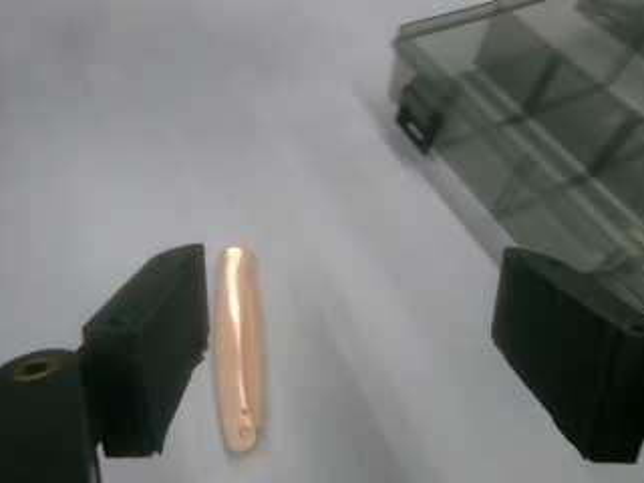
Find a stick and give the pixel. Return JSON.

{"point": [238, 349]}

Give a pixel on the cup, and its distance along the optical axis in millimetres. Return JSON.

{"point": null, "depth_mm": null}

